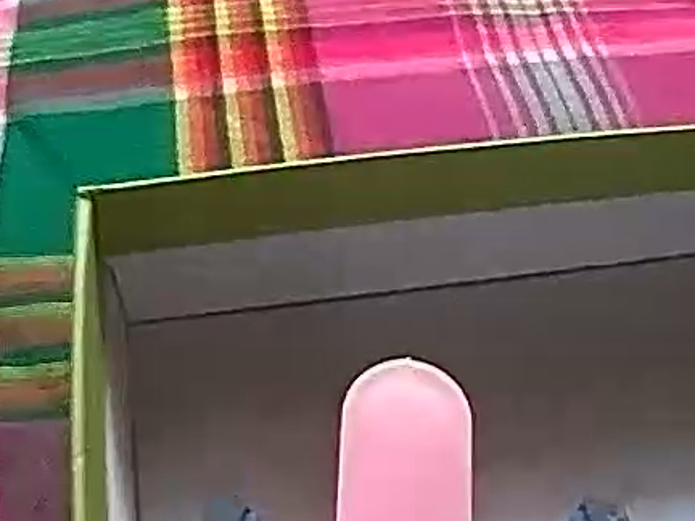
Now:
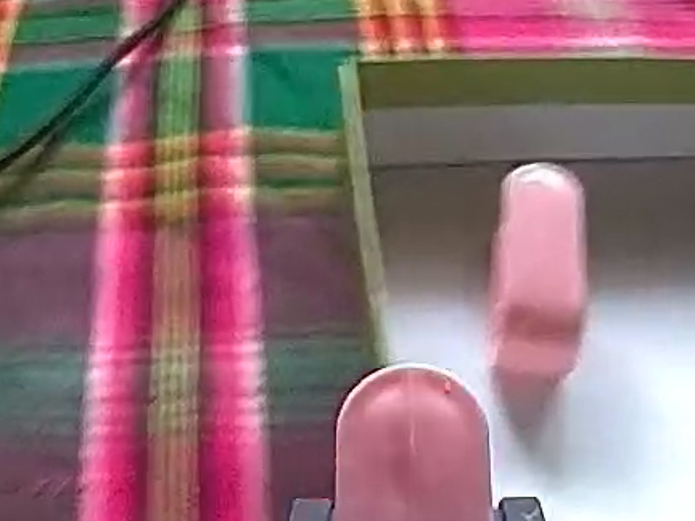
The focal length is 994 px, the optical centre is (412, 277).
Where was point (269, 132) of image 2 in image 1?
[18, 266]
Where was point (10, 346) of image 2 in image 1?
out of view
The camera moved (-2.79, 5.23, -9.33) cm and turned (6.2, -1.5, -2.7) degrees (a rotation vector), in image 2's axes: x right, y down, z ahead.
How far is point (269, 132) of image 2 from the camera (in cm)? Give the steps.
Same point in image 1: (18, 266)
Lens distortion: too large to triangulate
Estimated depth ≈ 26.5 cm
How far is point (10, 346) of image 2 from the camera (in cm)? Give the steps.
Same point in image 1: out of view, so can't triangulate
Estimated depth ≈ 21.6 cm
